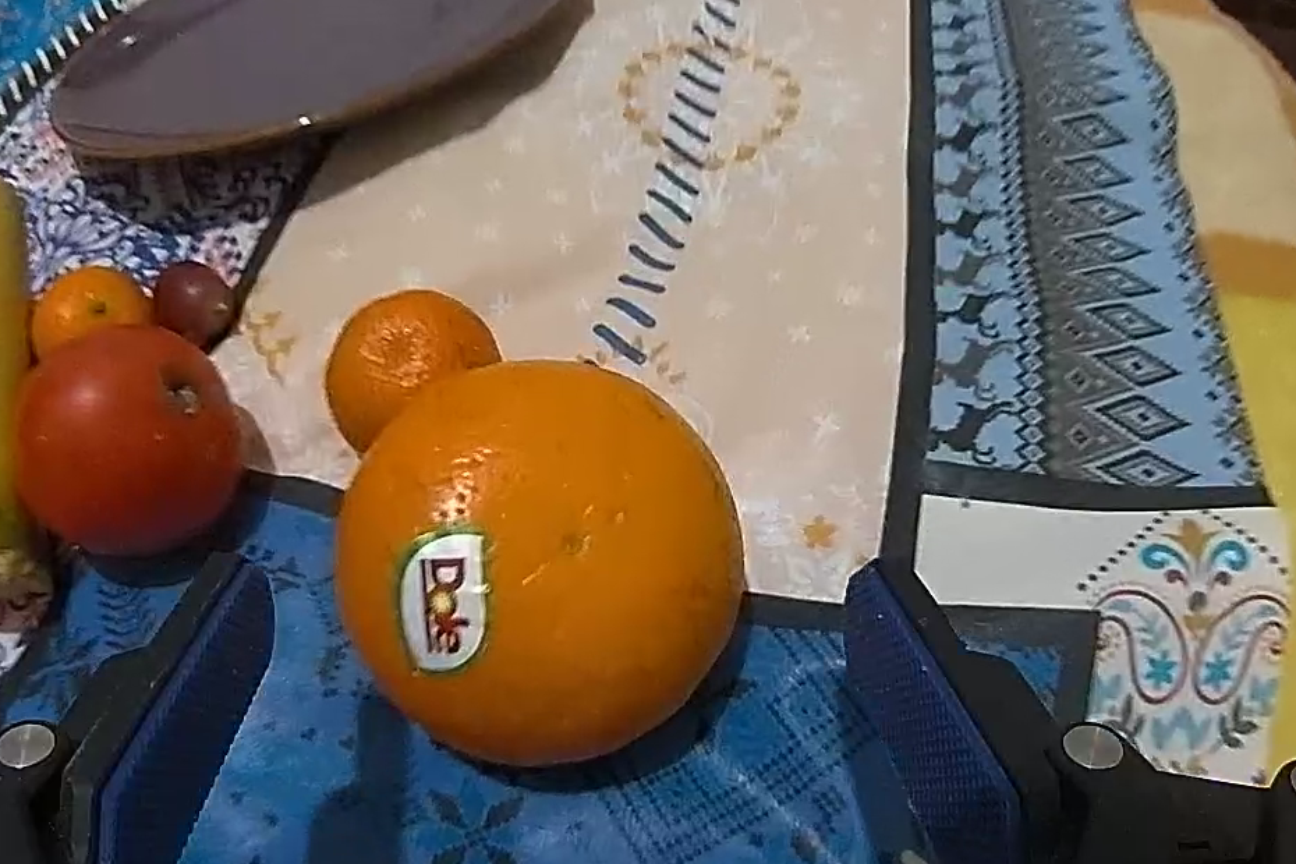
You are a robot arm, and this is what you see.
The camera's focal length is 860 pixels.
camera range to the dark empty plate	29 centimeters
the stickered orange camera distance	12 centimeters
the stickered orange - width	6 centimeters
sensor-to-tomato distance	15 centimeters
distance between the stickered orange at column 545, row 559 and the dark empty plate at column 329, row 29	24 centimeters
